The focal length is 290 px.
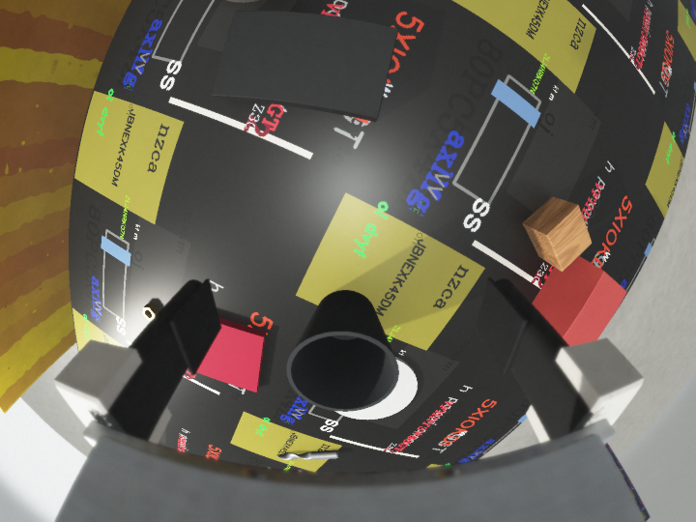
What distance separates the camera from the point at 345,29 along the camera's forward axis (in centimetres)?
14.9

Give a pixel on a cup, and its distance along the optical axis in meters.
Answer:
(343, 359), 0.236 meters

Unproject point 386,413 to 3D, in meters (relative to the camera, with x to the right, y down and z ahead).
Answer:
(0.044, 0.174, 0.294)

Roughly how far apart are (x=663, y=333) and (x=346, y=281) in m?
2.567

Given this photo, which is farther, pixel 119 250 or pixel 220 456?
pixel 220 456

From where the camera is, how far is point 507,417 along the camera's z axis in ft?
1.016

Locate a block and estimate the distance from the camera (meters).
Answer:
[558,232], 0.178 meters

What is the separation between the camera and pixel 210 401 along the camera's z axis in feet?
1.001

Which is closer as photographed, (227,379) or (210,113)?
(210,113)

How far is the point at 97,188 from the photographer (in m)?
0.210

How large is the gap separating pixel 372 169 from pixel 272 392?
0.255m

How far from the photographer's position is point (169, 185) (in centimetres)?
21.1

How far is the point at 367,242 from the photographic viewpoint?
22.7 centimetres

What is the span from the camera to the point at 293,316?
25.3 cm

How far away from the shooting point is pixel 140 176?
0.208m

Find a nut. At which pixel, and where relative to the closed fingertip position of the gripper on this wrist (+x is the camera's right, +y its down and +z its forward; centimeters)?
[150,311], offset (-20.8, 3.6, 14.1)

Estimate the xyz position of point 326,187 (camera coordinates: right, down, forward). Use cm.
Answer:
(-1.6, -5.6, 21.2)

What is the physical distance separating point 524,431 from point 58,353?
2249 mm

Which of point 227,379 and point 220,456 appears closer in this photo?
point 227,379

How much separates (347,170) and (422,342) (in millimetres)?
171

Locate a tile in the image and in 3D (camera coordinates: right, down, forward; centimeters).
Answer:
(235, 356), at (-11.3, 9.6, 26.3)
